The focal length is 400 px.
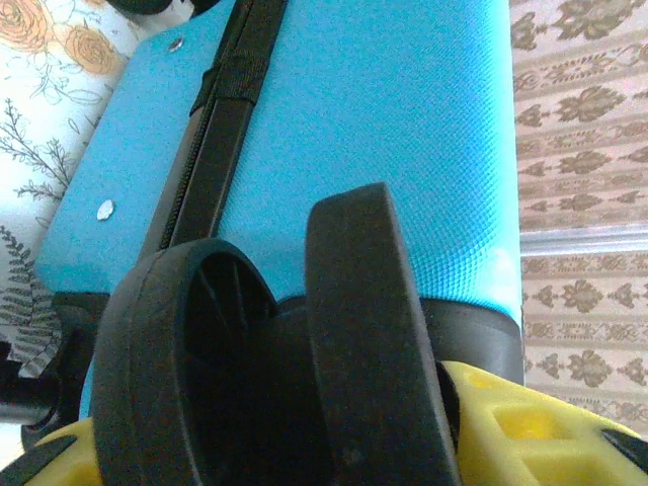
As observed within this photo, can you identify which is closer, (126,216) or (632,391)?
(126,216)

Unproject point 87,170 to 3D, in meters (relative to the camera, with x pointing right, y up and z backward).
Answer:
(-0.130, 0.040, -0.211)

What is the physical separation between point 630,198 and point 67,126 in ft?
2.662

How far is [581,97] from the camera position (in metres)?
0.469

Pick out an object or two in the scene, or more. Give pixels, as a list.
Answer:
- black double spinner wheel (294,344)

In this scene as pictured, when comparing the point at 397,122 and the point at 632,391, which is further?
the point at 632,391

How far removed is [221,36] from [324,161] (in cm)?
11.9

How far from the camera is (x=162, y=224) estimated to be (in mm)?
156

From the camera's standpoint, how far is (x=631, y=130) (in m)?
0.513

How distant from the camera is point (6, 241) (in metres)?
0.194

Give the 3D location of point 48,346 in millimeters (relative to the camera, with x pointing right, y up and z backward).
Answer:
(-148, -54, -206)

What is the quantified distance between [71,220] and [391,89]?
0.168 meters

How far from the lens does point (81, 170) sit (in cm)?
21.4

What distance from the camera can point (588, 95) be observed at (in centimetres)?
46.6

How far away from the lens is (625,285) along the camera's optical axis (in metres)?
0.770

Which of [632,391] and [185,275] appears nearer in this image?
[185,275]

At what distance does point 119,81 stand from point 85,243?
117mm

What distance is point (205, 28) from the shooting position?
22.5cm
